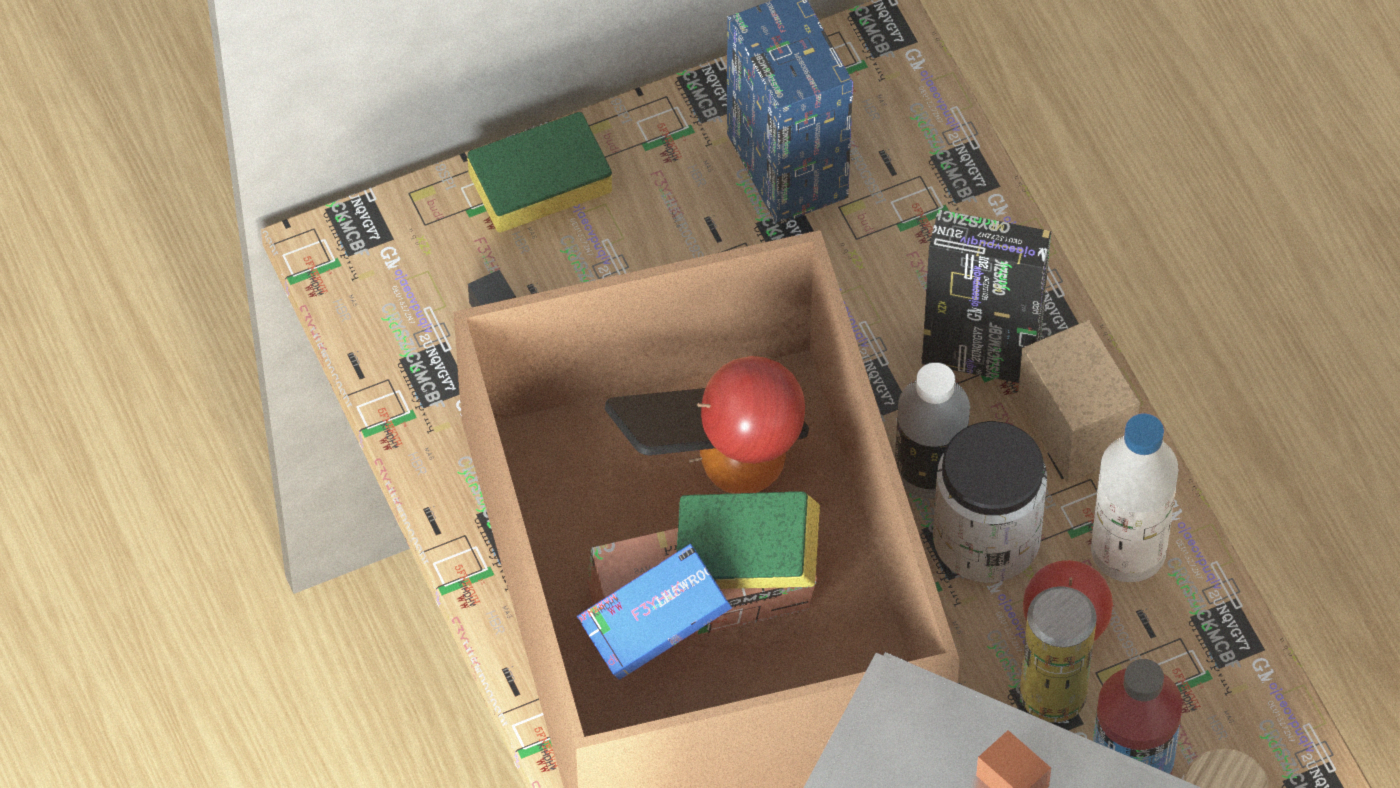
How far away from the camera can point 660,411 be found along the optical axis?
4406 mm

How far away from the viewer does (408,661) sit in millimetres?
5147

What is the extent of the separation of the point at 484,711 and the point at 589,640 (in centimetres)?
71.4

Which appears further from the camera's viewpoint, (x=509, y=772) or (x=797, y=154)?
(x=509, y=772)

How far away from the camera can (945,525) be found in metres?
4.40

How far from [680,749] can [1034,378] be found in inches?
18.35

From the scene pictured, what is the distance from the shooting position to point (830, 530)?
4472mm

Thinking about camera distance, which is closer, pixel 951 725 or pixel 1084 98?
pixel 951 725

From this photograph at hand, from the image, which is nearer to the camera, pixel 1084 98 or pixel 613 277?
pixel 613 277

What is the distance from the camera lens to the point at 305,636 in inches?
203.17

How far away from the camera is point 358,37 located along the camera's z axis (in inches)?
176.48

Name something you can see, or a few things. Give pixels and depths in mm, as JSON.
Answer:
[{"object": "box", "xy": [1075, 398], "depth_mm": 4440}]

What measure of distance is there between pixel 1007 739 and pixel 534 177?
33.08 inches

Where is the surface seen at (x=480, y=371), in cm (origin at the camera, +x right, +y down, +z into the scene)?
(-17.2, -1.8, 435.4)

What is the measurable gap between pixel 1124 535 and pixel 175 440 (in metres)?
1.21

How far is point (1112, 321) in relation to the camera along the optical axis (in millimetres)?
5335

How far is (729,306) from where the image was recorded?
14.658 ft

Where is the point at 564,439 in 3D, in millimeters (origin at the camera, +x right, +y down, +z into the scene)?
(-110, 37, 4516)
